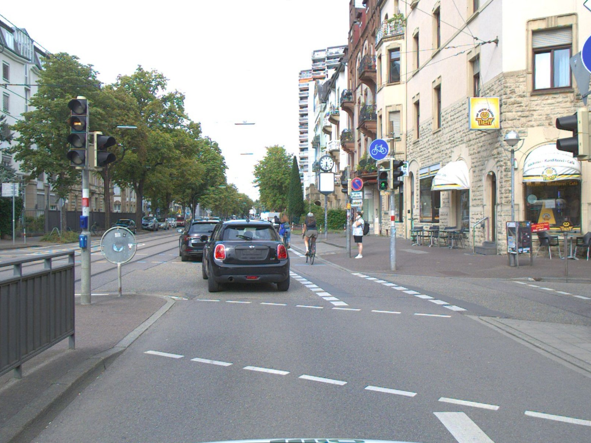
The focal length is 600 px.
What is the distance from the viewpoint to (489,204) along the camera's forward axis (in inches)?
858

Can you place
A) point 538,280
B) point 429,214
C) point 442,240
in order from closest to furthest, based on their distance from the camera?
point 538,280
point 442,240
point 429,214

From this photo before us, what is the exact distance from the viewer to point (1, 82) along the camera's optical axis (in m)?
53.5

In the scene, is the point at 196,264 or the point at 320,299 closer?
the point at 320,299

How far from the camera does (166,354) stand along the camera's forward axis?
21.9 feet

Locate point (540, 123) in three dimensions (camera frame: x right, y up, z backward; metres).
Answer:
(8.03, 3.06, -19.65)

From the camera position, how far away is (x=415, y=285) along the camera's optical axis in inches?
525

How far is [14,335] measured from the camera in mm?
4939

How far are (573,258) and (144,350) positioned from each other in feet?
50.8

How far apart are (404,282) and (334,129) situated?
5674 centimetres

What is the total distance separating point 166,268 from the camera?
1780 cm

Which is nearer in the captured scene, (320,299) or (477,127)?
(320,299)

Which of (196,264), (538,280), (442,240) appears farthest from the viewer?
(442,240)

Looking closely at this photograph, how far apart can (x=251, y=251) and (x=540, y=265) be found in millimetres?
9515

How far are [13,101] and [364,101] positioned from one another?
109 ft

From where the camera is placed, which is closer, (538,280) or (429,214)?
(538,280)

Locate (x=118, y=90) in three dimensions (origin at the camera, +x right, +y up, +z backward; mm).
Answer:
(-15583, 10955, -52103)

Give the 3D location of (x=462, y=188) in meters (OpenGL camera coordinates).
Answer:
(6.58, 1.24, -23.59)

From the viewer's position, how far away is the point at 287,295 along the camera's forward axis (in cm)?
1175

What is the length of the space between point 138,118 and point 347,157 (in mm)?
19963

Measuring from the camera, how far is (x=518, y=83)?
20.0 m

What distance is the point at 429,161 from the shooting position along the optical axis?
29.5 meters

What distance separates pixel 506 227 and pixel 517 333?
12.5m
